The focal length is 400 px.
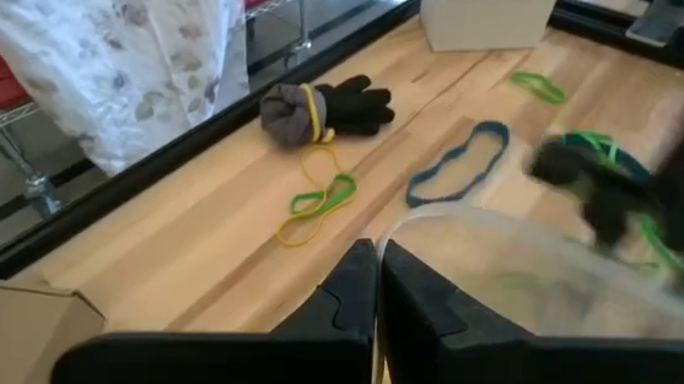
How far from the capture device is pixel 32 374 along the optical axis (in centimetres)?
25.0

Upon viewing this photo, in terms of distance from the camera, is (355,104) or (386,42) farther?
(386,42)

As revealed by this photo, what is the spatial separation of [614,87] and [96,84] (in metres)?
1.301

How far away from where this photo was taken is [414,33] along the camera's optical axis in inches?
24.30

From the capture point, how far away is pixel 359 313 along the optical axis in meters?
0.066

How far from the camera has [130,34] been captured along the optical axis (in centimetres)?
120.7

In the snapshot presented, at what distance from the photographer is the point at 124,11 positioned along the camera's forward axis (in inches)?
46.04

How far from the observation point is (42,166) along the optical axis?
4.873 ft

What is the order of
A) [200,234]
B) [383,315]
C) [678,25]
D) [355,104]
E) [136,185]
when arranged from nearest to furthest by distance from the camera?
[383,315]
[200,234]
[136,185]
[355,104]
[678,25]

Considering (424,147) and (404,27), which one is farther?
(404,27)

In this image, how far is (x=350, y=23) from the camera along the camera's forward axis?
88.73 inches

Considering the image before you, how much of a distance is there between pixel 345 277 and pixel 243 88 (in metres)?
1.695

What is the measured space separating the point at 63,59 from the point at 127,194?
95.4 centimetres

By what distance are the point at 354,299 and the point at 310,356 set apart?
0.037 m

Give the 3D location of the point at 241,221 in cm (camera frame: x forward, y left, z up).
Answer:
(38.7, 9.9, -2.9)

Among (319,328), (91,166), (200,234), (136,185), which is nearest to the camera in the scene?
(319,328)

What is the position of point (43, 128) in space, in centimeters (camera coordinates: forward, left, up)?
(162.8, 126.7, 27.1)

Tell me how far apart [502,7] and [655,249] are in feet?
1.149

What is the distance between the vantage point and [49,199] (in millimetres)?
1328

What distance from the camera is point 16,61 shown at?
3.293ft

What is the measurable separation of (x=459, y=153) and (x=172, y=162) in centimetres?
31.6

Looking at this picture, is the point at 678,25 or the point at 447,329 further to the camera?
the point at 678,25

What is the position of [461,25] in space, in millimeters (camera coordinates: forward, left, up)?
(554, -165, 232)
